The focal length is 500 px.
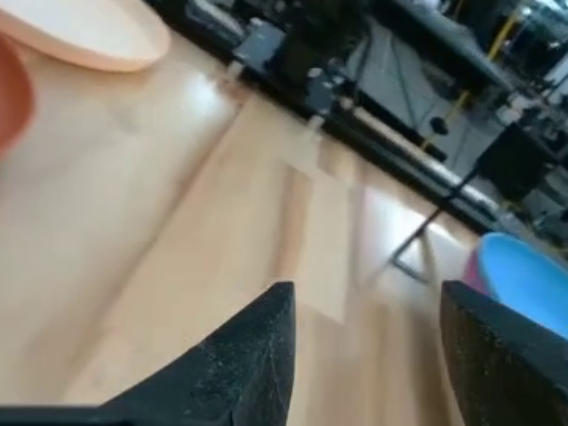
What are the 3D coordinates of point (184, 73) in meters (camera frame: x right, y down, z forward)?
(-0.096, -0.137, 0.508)

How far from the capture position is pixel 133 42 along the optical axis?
1.557ft

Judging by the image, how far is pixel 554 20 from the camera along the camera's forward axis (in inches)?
169.91

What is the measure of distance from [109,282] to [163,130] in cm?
17.2

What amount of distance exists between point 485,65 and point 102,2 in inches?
30.88

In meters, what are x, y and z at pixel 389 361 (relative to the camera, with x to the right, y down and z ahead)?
(0.074, 0.103, 0.345)

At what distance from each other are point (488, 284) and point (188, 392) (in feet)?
0.976

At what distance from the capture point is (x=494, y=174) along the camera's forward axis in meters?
3.672

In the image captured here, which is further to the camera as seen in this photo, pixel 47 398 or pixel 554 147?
pixel 554 147

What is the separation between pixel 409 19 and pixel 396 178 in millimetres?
519

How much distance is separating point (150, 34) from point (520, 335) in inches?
19.40

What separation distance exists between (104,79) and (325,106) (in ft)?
0.873

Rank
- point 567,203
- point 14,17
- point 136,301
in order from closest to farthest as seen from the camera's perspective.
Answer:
point 136,301 < point 14,17 < point 567,203

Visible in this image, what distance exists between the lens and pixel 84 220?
0.288 meters

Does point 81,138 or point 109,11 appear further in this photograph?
point 109,11

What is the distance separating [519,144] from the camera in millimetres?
3561

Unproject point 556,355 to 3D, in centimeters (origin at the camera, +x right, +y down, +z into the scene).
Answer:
(3.9, 2.0, 6.8)

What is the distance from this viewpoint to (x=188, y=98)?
471mm

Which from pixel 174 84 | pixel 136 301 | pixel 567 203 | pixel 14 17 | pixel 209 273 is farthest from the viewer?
pixel 567 203

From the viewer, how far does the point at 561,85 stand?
4.319 meters

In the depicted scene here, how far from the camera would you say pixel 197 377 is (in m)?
0.066

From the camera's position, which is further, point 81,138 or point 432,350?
point 432,350

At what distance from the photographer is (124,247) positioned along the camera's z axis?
0.951 feet
